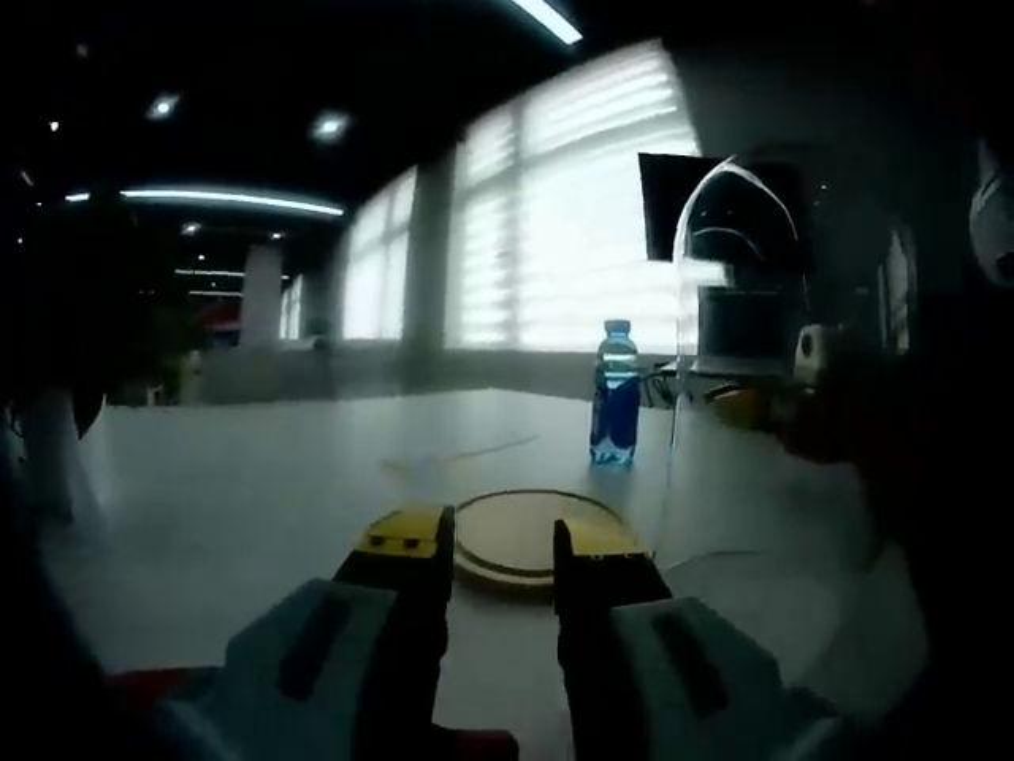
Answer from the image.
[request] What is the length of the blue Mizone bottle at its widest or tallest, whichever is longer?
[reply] About 20.8cm.
